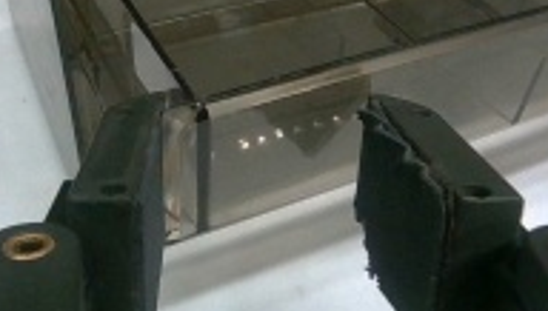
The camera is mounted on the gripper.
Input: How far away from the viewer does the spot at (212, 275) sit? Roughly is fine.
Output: 186 millimeters
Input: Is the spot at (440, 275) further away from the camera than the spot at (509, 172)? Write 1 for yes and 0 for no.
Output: 0
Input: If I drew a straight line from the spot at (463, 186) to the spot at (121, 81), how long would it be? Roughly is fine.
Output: 74 millimeters
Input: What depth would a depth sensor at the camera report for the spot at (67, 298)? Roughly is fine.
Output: 62 millimeters
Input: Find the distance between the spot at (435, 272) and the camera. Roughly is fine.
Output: 79 millimeters
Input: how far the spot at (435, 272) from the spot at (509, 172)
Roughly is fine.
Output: 162 millimeters
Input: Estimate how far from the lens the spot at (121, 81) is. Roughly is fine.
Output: 125 millimeters
